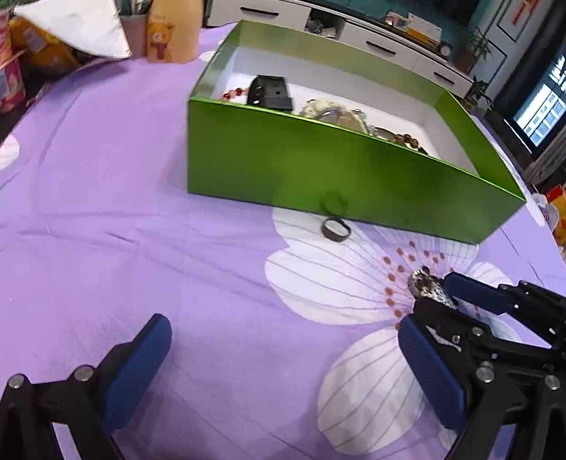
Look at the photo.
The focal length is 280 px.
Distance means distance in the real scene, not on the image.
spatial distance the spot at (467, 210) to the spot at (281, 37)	26 centimeters
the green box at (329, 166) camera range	16 centimeters
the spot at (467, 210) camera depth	19 centimeters
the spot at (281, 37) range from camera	26 centimeters
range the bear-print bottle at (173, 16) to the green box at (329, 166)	28 centimeters
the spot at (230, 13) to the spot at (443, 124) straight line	165 centimeters
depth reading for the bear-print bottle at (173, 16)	24 centimeters
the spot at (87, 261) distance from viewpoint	13 centimeters
